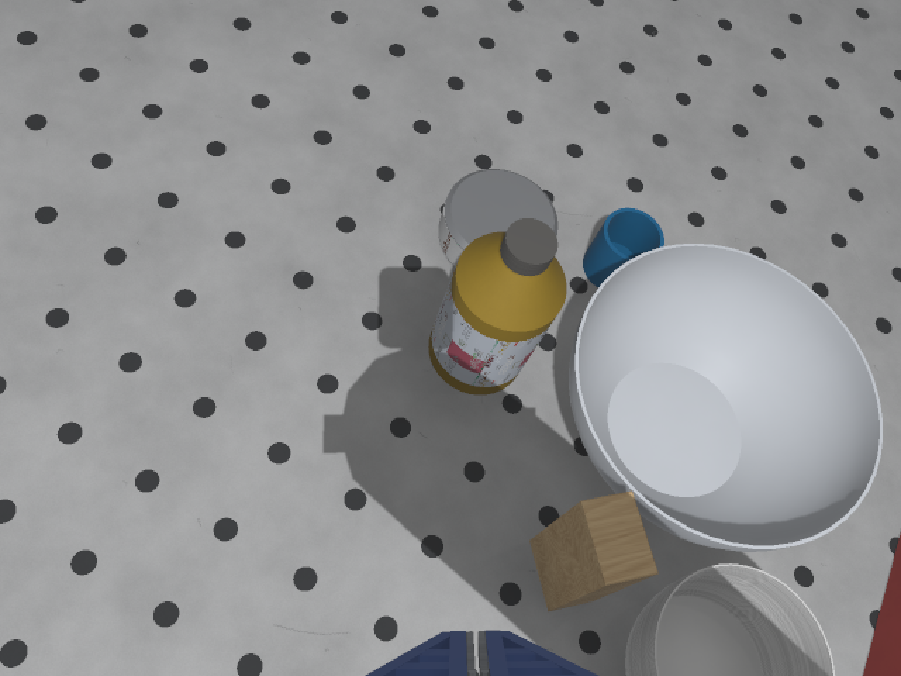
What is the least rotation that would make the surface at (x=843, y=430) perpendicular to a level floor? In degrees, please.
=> 22
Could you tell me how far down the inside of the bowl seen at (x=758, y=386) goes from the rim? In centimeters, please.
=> 8.2
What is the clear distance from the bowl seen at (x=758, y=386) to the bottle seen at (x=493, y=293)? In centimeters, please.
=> 1.5
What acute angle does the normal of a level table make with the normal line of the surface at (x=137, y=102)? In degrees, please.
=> 0
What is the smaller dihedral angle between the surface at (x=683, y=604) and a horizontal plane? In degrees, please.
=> 0
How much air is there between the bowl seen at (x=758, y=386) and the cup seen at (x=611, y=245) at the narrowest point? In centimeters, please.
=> 2.1
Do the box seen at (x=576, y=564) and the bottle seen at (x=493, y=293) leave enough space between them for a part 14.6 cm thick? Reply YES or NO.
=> NO.
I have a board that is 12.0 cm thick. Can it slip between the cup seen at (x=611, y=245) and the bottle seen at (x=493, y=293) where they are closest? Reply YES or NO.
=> NO.
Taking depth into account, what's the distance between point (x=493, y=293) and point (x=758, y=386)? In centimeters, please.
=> 23.5
